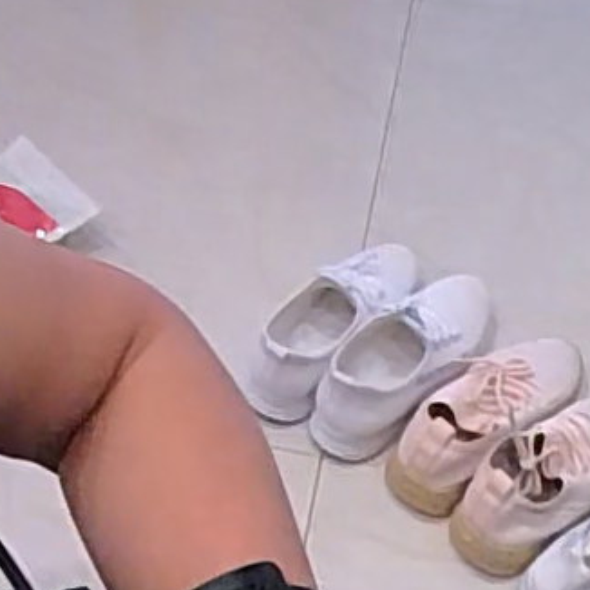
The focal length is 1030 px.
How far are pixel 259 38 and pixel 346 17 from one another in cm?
14.3

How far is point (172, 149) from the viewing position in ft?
4.513

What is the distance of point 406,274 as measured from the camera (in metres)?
1.102

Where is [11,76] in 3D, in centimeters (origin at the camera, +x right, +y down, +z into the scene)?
(-41.1, -31.6, 148.0)

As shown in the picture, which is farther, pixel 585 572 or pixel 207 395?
pixel 585 572

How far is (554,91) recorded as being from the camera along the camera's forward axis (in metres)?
1.405

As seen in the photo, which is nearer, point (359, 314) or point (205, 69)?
point (359, 314)

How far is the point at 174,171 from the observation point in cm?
137.7

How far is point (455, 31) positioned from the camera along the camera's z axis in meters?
1.497

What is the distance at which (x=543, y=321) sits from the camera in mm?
1201

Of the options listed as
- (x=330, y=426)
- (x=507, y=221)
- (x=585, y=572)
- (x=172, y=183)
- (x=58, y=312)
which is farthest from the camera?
(x=172, y=183)

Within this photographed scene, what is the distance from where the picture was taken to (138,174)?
1.396 m

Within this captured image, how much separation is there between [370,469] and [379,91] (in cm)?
59.1

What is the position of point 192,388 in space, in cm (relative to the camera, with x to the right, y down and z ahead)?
(-3.8, 3.4, 38.4)

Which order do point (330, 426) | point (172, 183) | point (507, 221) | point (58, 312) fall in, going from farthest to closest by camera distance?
1. point (172, 183)
2. point (507, 221)
3. point (330, 426)
4. point (58, 312)

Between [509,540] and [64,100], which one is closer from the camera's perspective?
[509,540]

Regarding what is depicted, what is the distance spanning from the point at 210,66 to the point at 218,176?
0.567ft

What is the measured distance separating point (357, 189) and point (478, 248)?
175 millimetres

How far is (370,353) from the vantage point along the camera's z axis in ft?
3.350

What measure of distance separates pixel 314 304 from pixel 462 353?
164mm

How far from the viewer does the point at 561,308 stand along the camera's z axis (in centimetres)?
120.7

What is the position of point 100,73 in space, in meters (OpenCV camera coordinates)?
(-0.280, -0.319, 1.465)

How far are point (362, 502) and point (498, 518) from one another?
0.134 meters
